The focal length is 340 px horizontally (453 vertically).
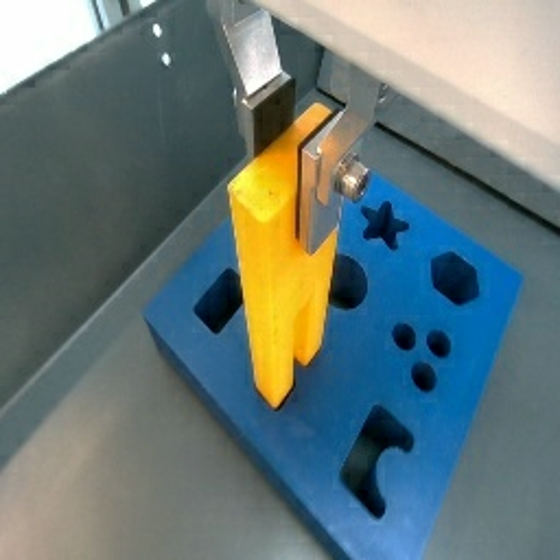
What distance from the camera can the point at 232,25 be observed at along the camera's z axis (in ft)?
0.35

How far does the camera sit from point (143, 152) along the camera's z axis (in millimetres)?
321

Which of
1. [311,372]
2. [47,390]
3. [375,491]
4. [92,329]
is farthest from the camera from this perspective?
[92,329]

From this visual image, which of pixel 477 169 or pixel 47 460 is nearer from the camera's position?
pixel 47 460

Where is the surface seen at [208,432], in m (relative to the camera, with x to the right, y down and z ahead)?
(-0.053, 0.093, 0.276)

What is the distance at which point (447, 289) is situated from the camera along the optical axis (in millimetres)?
324

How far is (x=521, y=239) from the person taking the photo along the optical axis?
0.37m

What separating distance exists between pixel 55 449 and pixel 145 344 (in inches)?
3.54

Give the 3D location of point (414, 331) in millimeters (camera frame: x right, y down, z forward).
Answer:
(109, 30, 264)

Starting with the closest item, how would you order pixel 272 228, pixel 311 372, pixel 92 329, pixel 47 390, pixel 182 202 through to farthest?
pixel 272 228
pixel 311 372
pixel 47 390
pixel 92 329
pixel 182 202

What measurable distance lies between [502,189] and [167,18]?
0.39 meters

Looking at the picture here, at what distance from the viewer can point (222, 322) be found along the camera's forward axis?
12.53 inches

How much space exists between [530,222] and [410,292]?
8.46 inches

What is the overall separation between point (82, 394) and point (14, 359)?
0.06 metres

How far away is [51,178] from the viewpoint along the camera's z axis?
26.6cm

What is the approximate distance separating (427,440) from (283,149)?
0.18 metres

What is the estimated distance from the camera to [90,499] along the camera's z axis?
25.2 centimetres

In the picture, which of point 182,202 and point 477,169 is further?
point 477,169

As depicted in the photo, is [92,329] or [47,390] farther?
[92,329]

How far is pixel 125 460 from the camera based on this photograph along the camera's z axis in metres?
0.27

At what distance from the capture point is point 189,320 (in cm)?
26.5

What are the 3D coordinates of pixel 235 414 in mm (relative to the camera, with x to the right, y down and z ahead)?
(-26, 69, 233)

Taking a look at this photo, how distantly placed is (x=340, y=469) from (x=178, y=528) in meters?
0.12
